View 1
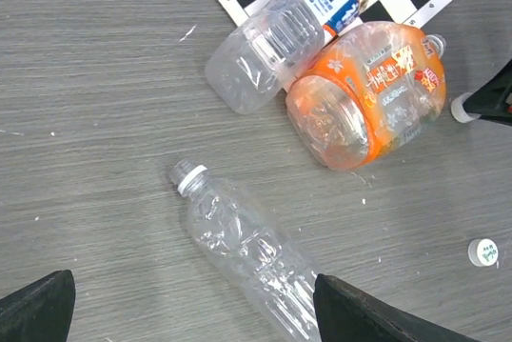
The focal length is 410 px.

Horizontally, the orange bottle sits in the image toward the right.
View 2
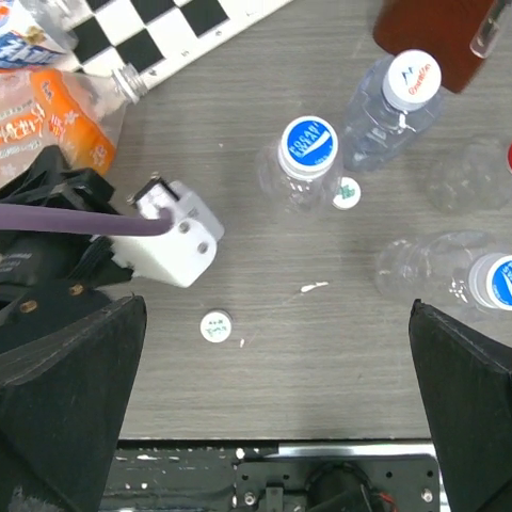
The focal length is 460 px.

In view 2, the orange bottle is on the left.
